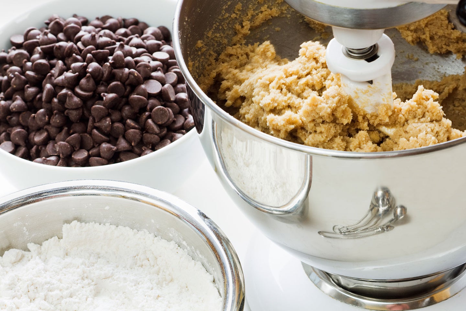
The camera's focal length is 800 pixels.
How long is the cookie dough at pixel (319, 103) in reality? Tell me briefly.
Around 170 millimetres long.

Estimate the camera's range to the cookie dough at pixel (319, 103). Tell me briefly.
Maybe 508 millimetres.

